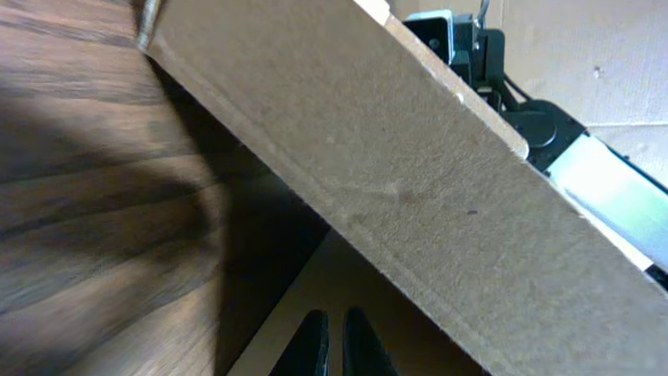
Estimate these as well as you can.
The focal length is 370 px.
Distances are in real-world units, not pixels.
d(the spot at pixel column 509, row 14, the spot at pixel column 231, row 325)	89 cm
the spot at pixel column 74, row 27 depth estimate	7 cm
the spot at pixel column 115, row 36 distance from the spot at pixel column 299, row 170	5 cm
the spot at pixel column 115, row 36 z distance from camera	8 cm
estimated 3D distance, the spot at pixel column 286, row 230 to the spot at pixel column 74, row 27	12 cm
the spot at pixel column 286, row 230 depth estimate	17 cm
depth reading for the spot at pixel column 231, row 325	13 cm
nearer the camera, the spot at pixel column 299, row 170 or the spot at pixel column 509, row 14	the spot at pixel column 299, row 170
